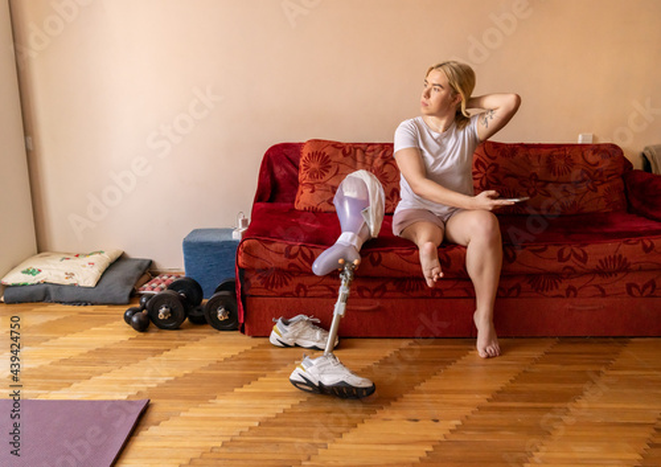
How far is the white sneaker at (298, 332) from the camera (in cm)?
232.8
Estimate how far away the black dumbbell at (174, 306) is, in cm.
251.6
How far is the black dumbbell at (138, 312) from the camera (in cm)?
249.6
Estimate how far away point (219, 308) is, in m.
2.502
